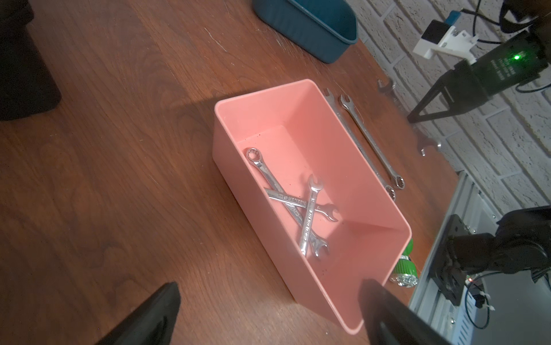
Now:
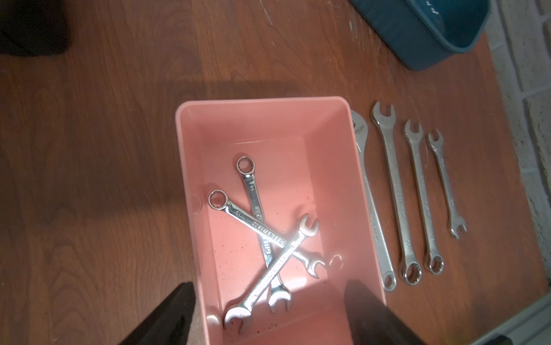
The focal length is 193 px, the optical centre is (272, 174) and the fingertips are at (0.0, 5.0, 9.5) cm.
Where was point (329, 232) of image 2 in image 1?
[331, 184]
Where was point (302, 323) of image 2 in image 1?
[344, 256]
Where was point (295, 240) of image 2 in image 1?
[313, 197]
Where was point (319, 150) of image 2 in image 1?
[301, 126]
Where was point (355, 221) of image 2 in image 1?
[351, 165]
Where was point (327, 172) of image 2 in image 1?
[314, 138]
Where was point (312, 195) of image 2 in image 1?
[307, 163]
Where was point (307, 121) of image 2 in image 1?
[285, 107]
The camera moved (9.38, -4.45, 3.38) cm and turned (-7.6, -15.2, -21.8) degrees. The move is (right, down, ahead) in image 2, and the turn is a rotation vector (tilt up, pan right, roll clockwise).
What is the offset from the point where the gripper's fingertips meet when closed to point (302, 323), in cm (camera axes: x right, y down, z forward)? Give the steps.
Match in image 1: (344, 256)
Lens distortion: small
With the camera's turn undone = (344, 256) rotated by (7.6, 15.2, 21.8) degrees = (367, 267)
Shift in x = 367 − 302 = 65 px
Pixels from centre = 367 − 272 = 95 px
Depth = (focal length × move right − pixels from centre × move ahead) ÷ shift = (193 × 9.38 − 95 × 3.38) ÷ 65 = (1810.34 − 321.1) ÷ 65 = 1489.24 ÷ 65 = 22.9 cm
Right of the camera ≈ 3.6 cm
Down from the camera ≈ 16.5 cm
Offset = (right, down, depth) − fingertips = (3.6, 16.5, 22.9) − (0.0, 5.0, 9.5) = (3.6, 11.5, 13.4) cm
Between the fingers? no
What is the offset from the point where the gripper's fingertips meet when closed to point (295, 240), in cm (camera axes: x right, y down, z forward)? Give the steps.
Match in image 1: (313, 197)
Lens distortion: small
With the camera's turn undone = (313, 197) rotated by (7.6, 15.2, 21.8) degrees = (361, 197)
Shift in x = 361 − 295 = 66 px
Pixels from centre = 361 − 272 = 89 px
Depth = (focal length × move right − pixels from centre × move ahead) ÷ shift = (193 × 9.38 − 89 × 3.38) ÷ 66 = (1810.34 − 300.82) ÷ 66 = 1509.52 ÷ 66 = 22.9 cm
Right of the camera ≈ 2.8 cm
Down from the camera ≈ 7.3 cm
Offset = (right, down, depth) − fingertips = (2.8, 7.3, 22.9) − (0.0, 5.0, 9.5) = (2.8, 2.3, 13.4) cm
Between the fingers? no
